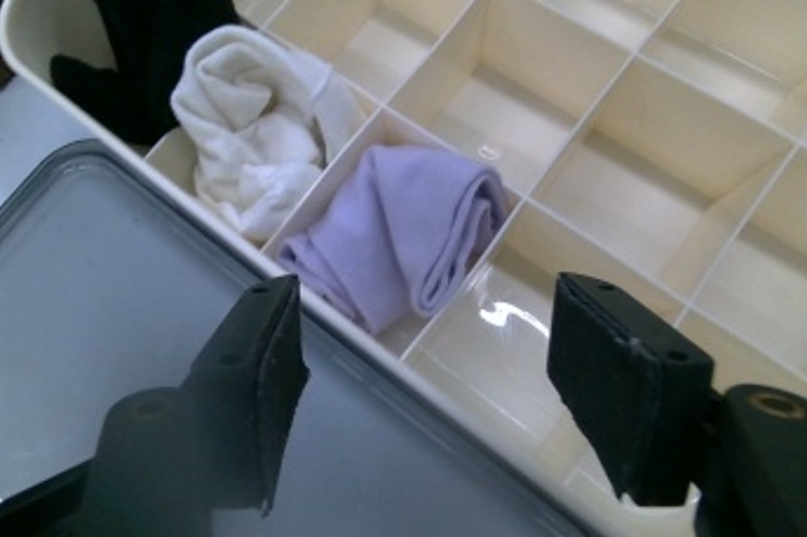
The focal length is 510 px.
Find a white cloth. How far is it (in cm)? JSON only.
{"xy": [266, 111], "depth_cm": 18.8}
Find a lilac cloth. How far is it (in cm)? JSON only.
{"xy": [414, 214], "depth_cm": 15.9}
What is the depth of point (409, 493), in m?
0.189
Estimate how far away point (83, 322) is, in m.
0.220
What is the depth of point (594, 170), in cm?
20.8
